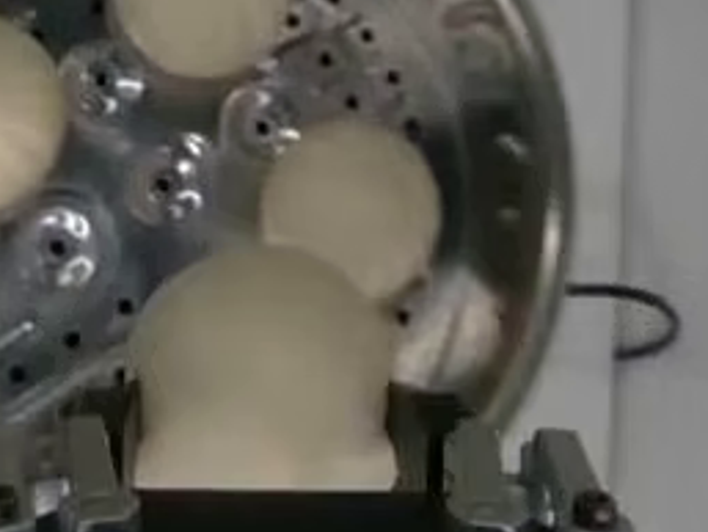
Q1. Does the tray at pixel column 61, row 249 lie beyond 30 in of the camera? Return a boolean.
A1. False

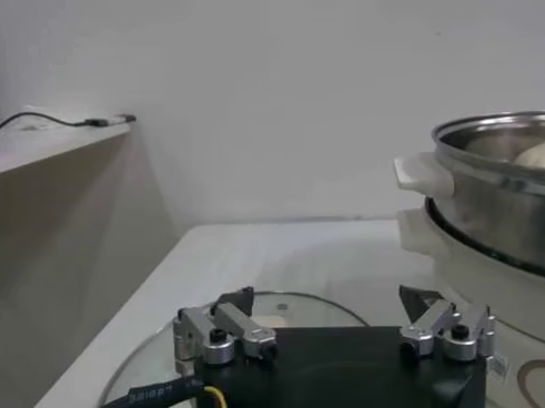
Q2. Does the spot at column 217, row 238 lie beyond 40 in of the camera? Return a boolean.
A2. False

